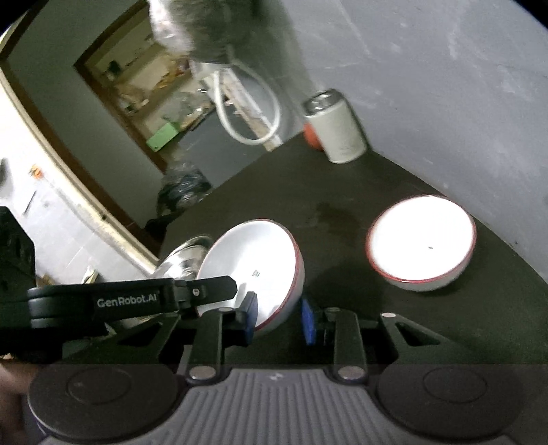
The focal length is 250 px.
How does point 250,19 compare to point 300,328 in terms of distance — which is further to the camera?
point 250,19

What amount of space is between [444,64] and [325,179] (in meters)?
0.250

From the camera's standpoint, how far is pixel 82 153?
148.4cm

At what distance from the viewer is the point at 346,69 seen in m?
0.254

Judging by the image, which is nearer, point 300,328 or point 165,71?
point 300,328

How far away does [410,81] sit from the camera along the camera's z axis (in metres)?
0.164

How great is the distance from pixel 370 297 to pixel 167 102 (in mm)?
2065

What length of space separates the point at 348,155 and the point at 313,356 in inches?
11.35

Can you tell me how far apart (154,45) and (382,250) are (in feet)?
7.264

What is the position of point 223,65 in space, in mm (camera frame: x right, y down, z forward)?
(-152, -460, 559)

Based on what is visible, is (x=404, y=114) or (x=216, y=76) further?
(x=216, y=76)

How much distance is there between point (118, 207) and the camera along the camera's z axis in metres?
0.985

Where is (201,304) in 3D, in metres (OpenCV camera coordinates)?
(-0.052, 0.046, 0.162)

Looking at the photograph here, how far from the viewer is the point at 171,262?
0.406m

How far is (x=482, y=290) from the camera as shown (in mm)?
135

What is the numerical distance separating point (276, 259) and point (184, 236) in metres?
0.414

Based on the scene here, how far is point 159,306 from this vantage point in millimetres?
126

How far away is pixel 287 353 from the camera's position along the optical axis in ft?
0.654

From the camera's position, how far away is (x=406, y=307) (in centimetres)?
16.7

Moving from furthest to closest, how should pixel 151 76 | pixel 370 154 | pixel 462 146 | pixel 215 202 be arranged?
1. pixel 151 76
2. pixel 215 202
3. pixel 370 154
4. pixel 462 146

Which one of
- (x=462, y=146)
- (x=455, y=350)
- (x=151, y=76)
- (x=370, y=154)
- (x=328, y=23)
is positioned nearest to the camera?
(x=455, y=350)

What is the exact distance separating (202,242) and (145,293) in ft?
0.864

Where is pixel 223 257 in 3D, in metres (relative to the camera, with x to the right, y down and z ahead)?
(-0.042, 0.016, 0.188)
